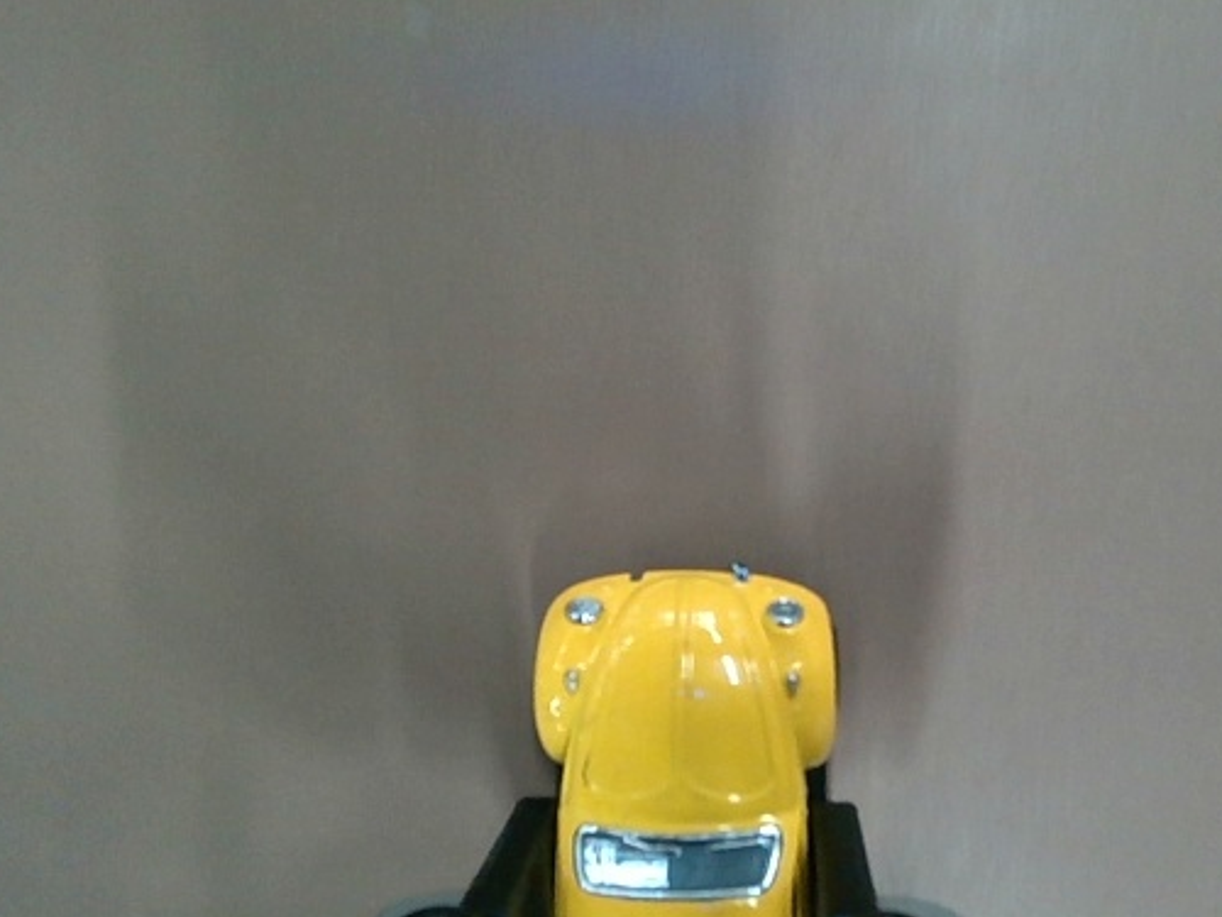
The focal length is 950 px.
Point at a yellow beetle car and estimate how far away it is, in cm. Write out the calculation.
Pixel: (685, 683)
Edge pixels: (558, 828), (805, 828)
Size in the image = 805 - 558 = 247 px
Physical size ≈ 3.5 cm
Distance = focal length × physical size / size in the image = 950 × 3.5 / 247 = 13.5 cm
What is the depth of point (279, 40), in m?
0.147
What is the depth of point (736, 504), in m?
0.155
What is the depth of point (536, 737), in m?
0.160
